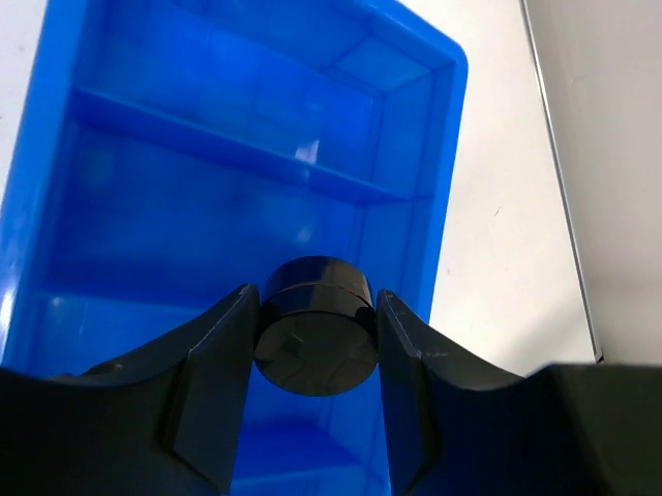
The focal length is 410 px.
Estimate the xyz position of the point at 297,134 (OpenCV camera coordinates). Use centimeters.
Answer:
(-2.2, -7.8, 27.1)

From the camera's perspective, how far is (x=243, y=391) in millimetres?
126

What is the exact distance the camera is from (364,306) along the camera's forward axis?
142 millimetres

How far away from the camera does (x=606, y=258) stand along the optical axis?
19.93 inches

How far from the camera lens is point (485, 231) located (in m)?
0.384

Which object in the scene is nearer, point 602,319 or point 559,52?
point 559,52

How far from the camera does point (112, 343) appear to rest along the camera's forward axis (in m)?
0.216

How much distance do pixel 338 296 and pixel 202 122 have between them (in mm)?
156

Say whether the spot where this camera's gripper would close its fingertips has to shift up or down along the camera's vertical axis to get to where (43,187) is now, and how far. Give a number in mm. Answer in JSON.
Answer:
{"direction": "up", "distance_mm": 38}

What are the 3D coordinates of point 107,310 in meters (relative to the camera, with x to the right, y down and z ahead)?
(-0.119, 0.031, 0.214)

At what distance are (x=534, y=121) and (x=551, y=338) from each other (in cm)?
24.0

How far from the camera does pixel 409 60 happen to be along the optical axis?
24.2cm

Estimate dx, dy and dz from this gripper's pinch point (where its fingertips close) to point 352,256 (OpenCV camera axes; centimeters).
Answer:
(2.1, -1.3, 14.0)

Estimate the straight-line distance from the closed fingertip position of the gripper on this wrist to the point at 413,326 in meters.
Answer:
0.053

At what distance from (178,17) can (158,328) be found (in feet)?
0.578

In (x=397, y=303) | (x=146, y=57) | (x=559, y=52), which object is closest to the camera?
(x=397, y=303)

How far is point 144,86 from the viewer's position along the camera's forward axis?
0.220 m

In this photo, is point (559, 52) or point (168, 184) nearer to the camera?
point (168, 184)

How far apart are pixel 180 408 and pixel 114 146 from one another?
0.598 feet

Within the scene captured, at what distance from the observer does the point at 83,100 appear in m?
0.165

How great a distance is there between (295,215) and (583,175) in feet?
1.299

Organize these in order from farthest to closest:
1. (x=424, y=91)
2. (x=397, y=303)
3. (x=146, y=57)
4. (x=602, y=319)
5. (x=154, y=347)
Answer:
(x=602, y=319) → (x=424, y=91) → (x=146, y=57) → (x=397, y=303) → (x=154, y=347)

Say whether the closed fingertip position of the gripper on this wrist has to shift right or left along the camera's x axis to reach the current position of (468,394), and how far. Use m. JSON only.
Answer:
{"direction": "right", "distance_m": 0.022}

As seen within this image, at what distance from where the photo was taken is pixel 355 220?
293 mm

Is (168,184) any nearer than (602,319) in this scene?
Yes

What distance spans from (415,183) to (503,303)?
21.9 cm

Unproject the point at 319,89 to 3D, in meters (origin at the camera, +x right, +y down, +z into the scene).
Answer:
(-0.008, -0.111, 0.277)
